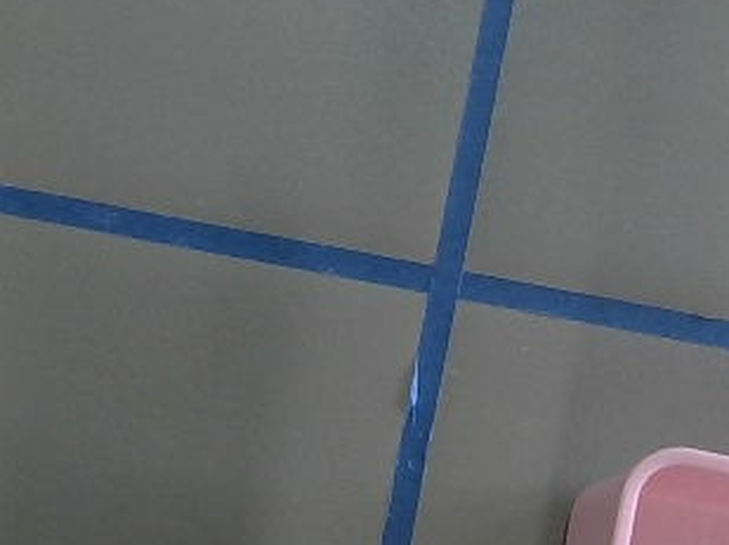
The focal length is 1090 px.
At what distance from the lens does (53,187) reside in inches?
15.21

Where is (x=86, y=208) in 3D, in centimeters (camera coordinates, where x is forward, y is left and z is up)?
(38.5, 9.7, 2.2)

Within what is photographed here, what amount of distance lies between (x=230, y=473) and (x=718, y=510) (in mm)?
167

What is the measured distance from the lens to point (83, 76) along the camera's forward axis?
39.3 centimetres

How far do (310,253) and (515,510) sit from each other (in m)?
0.114

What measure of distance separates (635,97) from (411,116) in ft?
0.261

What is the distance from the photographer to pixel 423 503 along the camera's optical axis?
0.369 metres

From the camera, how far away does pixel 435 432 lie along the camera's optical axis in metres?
0.373

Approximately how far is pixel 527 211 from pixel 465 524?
11.1cm

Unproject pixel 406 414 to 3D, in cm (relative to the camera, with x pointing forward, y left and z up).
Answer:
(37.4, -1.5, -4.9)

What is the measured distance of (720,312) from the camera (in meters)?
0.381

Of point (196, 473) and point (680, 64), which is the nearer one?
point (196, 473)

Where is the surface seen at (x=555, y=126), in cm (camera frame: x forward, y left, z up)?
(39.2, -6.7, 5.1)

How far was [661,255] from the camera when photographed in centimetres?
38.4

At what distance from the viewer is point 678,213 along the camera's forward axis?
1.268 feet

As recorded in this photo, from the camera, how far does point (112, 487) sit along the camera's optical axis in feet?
1.211

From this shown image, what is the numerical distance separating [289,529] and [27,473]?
92 millimetres

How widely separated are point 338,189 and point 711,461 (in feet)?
0.557

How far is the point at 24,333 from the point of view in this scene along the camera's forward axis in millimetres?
378
